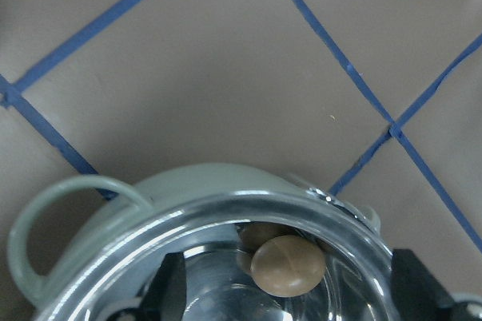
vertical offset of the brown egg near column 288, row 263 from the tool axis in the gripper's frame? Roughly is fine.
down 5 cm
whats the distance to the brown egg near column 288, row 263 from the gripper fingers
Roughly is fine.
11 cm
